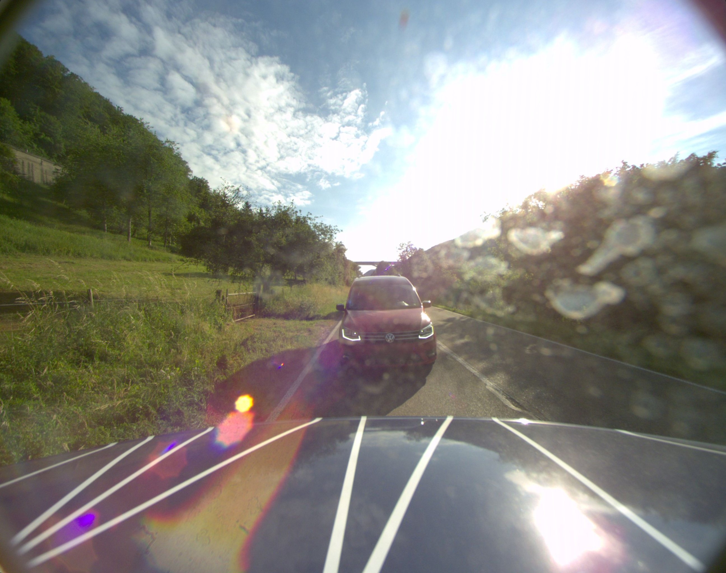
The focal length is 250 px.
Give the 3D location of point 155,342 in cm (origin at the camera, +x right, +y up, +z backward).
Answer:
(-425, -107, -517)

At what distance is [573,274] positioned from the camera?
33.4 feet

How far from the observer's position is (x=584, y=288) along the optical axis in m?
11.2

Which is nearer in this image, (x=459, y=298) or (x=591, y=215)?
(x=591, y=215)

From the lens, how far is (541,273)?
1135cm

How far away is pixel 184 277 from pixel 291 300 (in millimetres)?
15012

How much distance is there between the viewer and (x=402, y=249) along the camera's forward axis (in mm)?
64300

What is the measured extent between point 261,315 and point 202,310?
17.0 feet

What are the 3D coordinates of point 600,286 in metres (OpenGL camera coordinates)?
(9.49, 0.12, -10.26)

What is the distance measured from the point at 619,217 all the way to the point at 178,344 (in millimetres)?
14605

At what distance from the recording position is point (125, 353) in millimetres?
4465

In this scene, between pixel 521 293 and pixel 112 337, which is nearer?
pixel 112 337

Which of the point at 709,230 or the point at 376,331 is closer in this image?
the point at 376,331

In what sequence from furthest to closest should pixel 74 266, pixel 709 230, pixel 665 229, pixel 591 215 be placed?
pixel 74 266 > pixel 591 215 > pixel 665 229 > pixel 709 230

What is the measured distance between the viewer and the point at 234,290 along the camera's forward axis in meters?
22.3

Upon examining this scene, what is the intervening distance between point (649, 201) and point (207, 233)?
19.5m

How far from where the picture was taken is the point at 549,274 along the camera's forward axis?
425 inches

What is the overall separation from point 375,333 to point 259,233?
1529cm

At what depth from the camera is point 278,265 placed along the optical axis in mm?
15710

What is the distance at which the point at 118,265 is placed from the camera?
76.2ft

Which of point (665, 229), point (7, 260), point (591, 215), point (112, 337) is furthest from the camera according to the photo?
point (7, 260)

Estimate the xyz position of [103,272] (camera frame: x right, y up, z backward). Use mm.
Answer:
(-19456, 1228, -19022)

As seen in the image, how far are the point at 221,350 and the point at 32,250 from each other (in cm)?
2681
